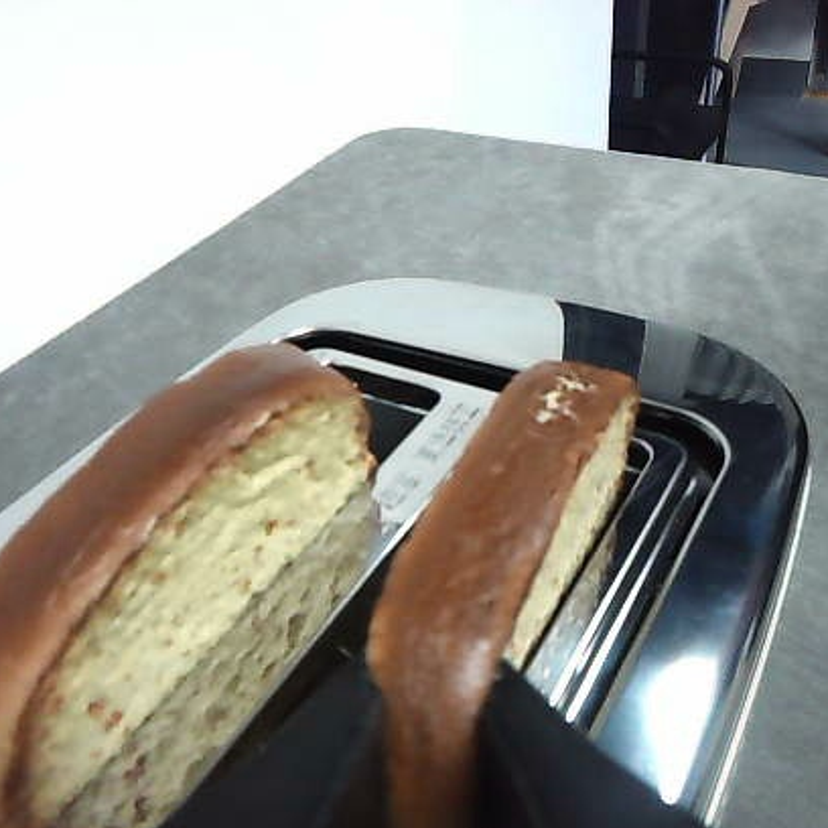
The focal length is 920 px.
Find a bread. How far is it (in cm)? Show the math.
Location: (132, 607)
Edges: (36, 516), (259, 692)
Apparent span = sqrt((259 - 36)**2 + (692 - 516)**2) = 284 px
Real span ~ 5.0 cm
Distance = focal length * real span / apparent span = 920 * 5.0 / 284 = 16.2 cm
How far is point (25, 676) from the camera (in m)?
0.138
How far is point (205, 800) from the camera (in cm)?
8.8
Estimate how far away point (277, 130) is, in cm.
76.4
